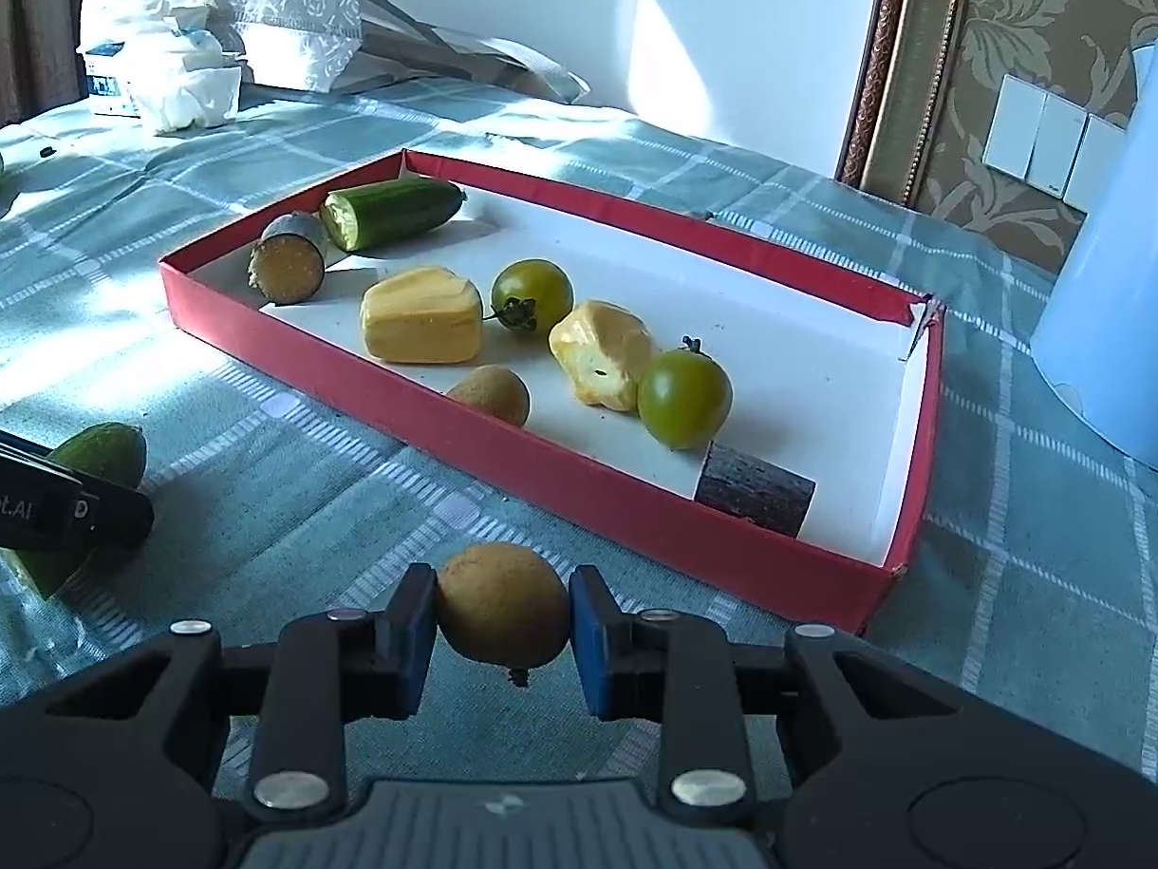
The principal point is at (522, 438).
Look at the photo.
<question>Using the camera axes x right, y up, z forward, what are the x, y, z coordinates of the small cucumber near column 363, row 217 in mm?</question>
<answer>[-72, 100, 354]</answer>
